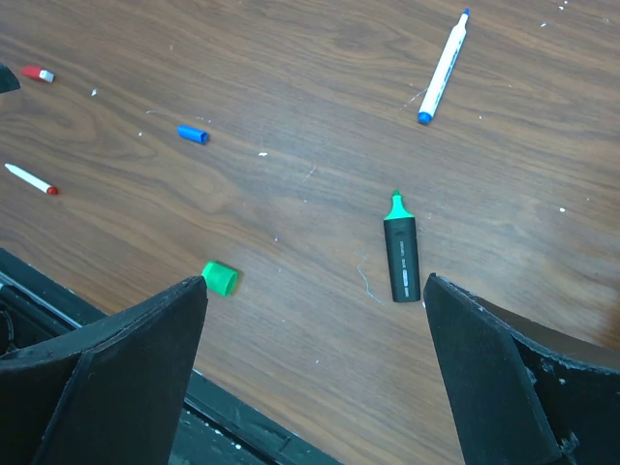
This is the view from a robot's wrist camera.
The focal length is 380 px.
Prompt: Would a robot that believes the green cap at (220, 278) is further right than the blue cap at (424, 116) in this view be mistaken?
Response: yes

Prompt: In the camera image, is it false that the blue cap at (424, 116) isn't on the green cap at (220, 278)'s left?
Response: no

